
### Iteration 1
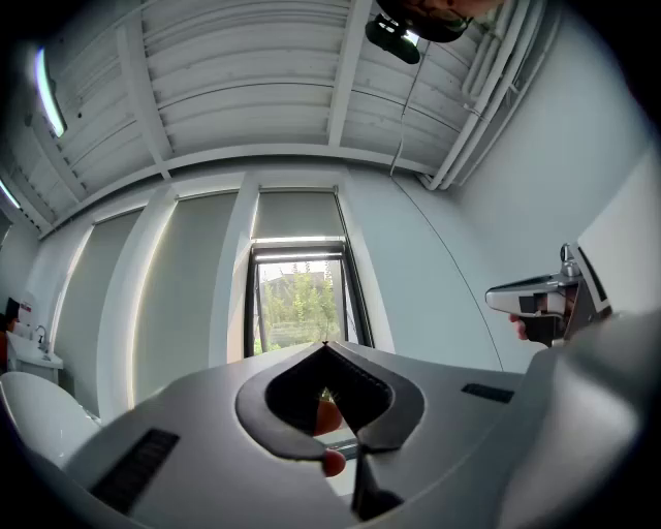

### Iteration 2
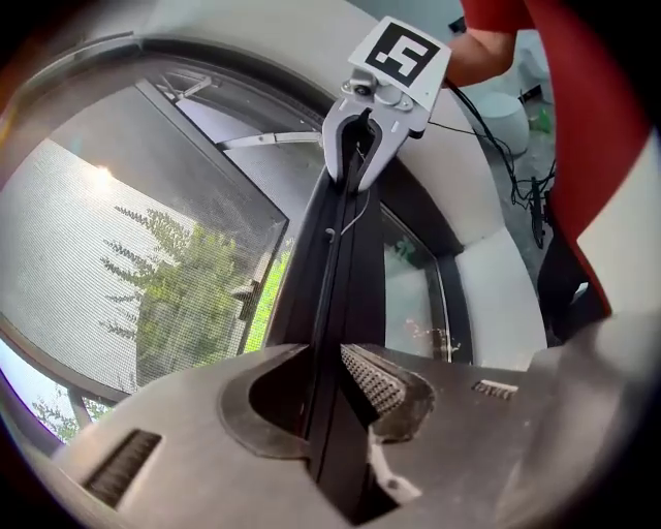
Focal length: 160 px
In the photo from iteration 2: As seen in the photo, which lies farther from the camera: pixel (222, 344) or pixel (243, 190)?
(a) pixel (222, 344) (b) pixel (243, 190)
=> (b)
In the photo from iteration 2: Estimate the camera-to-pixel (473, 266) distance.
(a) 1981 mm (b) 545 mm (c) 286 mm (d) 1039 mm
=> (b)
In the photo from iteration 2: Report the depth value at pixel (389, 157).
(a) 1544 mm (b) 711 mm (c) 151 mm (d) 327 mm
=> (c)
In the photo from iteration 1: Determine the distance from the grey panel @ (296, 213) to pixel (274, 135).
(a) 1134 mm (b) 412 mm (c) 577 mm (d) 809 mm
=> (d)
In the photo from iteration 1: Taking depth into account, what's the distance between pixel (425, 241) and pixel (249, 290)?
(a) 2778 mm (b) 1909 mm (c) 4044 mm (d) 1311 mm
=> (d)
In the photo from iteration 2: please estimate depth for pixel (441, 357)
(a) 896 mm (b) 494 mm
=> (b)
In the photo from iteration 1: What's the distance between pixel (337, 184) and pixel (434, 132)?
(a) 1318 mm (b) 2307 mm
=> (a)
